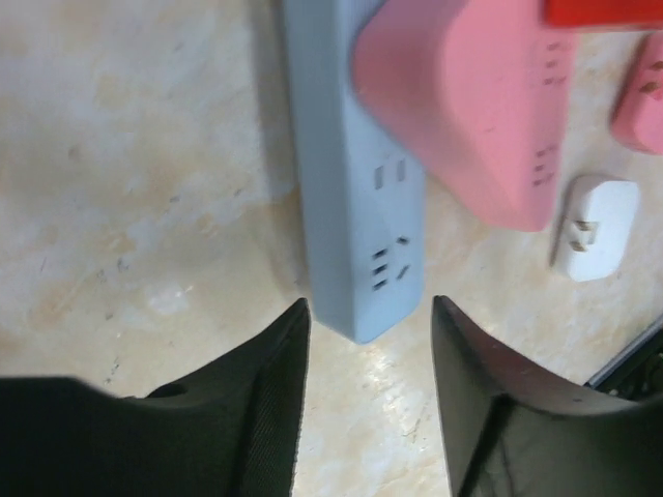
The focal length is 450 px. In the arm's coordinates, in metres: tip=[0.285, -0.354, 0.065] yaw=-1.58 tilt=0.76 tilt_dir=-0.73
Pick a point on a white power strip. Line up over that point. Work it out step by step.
White power strip: pixel (361, 175)
Where the gripper would land: (351, 291)
Error right in the image ~ 0.003 m
Error up in the image ~ 0.041 m
Image right, in the arm's axes = (cos(yaw), sin(yaw)) = (cos(-1.58), sin(-1.58)) = (-0.009, -1.000)
Image up, in the arm's axes = (-sin(yaw), cos(yaw)) = (1.000, -0.009)
Move = error right * image right + error up * image up = 0.003 * (-0.009, -1.000) + 0.041 * (1.000, -0.009) = (0.041, -0.003) m
New position = tip + move = (0.285, -0.354) + (0.041, -0.003) = (0.326, -0.357) m
Distance to move = sqrt(0.041**2 + (-0.003)**2) = 0.041 m
Lined up already (within 0.02 m)? 0.041 >= 0.02, so no
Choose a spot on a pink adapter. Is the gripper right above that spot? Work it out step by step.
Pink adapter: pixel (464, 66)
Where the gripper would land: (351, 291)
Error right in the image ~ 0.020 m
Error up in the image ~ 0.074 m
Image right, in the arm's axes = (cos(yaw), sin(yaw)) = (cos(-1.58), sin(-1.58)) = (-0.009, -1.000)
Image up, in the arm's axes = (-sin(yaw), cos(yaw)) = (1.000, -0.009)
Move = error right * image right + error up * image up = 0.020 * (-0.009, -1.000) + 0.074 * (1.000, -0.009) = (0.074, -0.021) m
New position = tip + move = (0.285, -0.354) + (0.074, -0.021) = (0.359, -0.375) m
Distance to move = sqrt(0.074**2 + (-0.021)**2) = 0.077 m
Lined up (within 0.02 m)? 0.077 >= 0.02, so no
